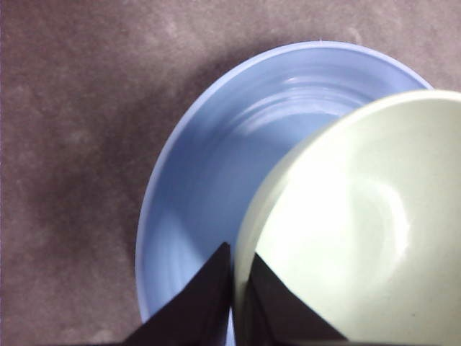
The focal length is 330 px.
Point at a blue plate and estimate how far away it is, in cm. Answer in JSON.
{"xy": [295, 88], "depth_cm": 16.9}
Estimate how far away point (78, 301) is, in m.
0.14
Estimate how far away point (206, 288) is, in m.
0.09
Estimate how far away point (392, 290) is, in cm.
16.3
